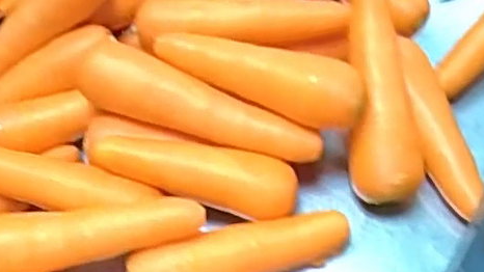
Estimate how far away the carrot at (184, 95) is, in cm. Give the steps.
Endpoints: (79, 66), (322, 146)
True size: about 21.4 cm
Apparent size = sqrt((322 - 79)^2 + (146 - 66)^2) = 256 px
Focal length: about 650 px
Distance = focal length * true size / apparent size = 650 * 21.4 / 256 = 54.3 cm
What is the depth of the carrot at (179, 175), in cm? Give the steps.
Endpoints: (91, 142), (295, 209)
True size: about 17.8 cm
Apparent size = sqrt((295 - 91)^2 + (209 - 142)^2) = 215 px
Distance = focal length * true size / apparent size = 650 * 17.8 / 215 = 53.8 cm
